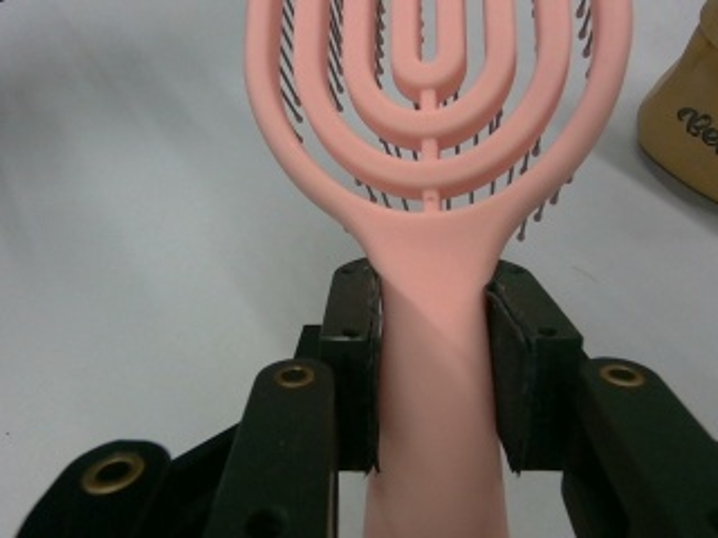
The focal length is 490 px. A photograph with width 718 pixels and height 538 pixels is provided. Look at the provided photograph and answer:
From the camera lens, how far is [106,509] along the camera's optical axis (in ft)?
0.17

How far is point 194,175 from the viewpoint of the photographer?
257 millimetres

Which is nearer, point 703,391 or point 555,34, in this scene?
point 555,34

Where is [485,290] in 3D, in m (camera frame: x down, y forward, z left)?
(0.004, 0.089, -0.023)

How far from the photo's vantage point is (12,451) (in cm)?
19.2

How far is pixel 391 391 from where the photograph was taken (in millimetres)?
85

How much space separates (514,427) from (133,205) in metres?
0.23

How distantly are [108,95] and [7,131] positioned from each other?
6.2cm

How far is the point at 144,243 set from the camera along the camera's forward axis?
0.780 feet

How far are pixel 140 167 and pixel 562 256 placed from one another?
21.8 cm

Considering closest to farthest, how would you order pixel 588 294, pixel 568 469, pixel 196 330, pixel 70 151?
pixel 568 469
pixel 588 294
pixel 196 330
pixel 70 151

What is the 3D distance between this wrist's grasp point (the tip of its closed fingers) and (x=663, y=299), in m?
0.12

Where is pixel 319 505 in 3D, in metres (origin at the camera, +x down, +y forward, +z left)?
(0.023, 0.048, 0.004)

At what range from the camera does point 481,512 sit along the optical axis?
81 mm

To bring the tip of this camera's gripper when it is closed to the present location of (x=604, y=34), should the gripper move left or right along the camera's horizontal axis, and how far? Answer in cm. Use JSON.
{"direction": "right", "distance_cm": 2.9}

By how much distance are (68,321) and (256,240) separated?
89 mm

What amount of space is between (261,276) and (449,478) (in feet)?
0.50

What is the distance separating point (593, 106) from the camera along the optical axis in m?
0.08

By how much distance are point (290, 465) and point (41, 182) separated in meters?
0.28

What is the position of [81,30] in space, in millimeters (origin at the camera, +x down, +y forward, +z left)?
(-168, 352, 195)

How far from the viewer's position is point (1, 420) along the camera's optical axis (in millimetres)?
200

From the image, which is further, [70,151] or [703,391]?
[70,151]

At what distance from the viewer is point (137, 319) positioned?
0.22 metres

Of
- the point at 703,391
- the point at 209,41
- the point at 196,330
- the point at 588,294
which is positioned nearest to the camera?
the point at 703,391

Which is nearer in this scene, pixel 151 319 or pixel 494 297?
pixel 494 297

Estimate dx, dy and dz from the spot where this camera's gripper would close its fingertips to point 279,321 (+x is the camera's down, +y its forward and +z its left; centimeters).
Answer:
(1.5, 9.2, 4.7)

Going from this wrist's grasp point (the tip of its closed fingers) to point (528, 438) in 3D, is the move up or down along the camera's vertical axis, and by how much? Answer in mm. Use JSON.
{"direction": "down", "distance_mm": 20}
